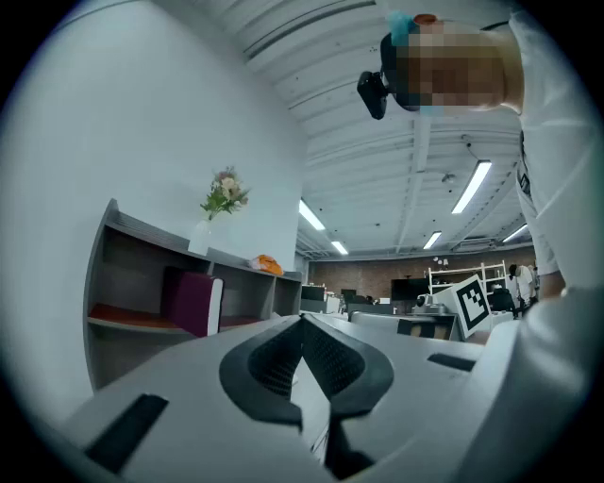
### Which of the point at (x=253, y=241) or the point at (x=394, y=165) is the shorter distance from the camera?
point at (x=253, y=241)

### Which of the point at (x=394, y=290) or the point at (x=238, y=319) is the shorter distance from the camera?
point at (x=238, y=319)

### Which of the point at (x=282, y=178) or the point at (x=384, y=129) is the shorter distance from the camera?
point at (x=282, y=178)

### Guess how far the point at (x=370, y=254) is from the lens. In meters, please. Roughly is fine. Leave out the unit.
4.4

